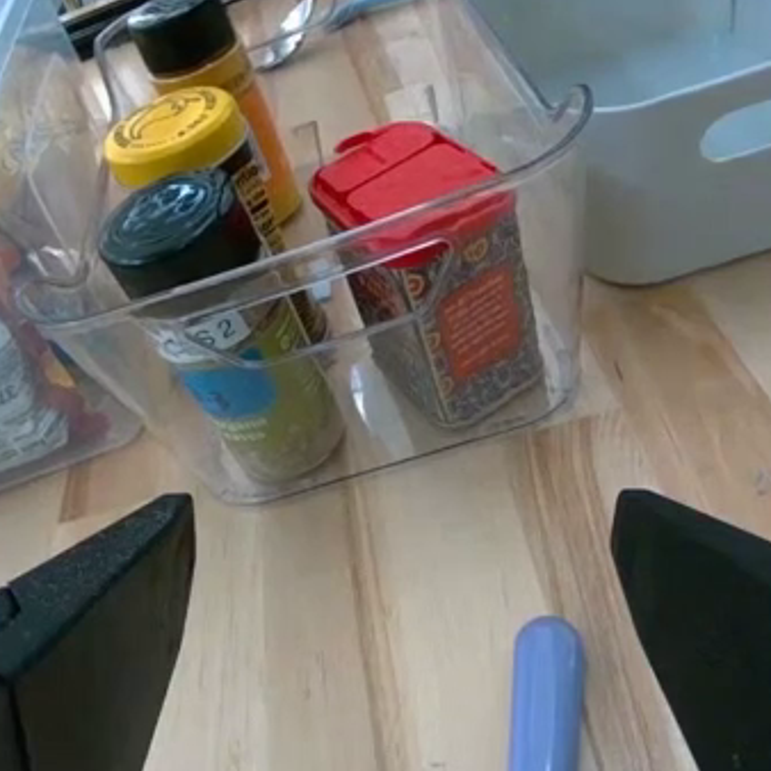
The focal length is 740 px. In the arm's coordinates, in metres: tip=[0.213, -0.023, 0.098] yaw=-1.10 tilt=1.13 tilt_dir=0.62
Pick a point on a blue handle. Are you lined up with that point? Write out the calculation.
Blue handle: pixel (546, 703)
Where the gripper would land if lowered vertically: (513, 762)
Gap right in the picture ~ 0.011 m
Gap up in the picture ~ 0.013 m
Picture right, in the arm's axes = (cos(yaw), sin(yaw)) = (cos(-1.10), sin(-1.10)) = (0.454, -0.891)
Picture up, in the arm's axes = (-sin(yaw), cos(yaw)) = (0.891, 0.454)
Move = gap right * picture right + gap up * picture up = 0.011 * (0.454, -0.891) + 0.013 * (0.891, 0.454) = (0.017, -0.004) m
Goal = tip + move = (0.213, -0.023) + (0.017, -0.004) = (0.230, -0.027) m
Distance to move = sqrt(0.017**2 + (-0.004)**2) = 0.017 m
Lined up (within 0.02 m)? 0.017 < 0.02, so yes
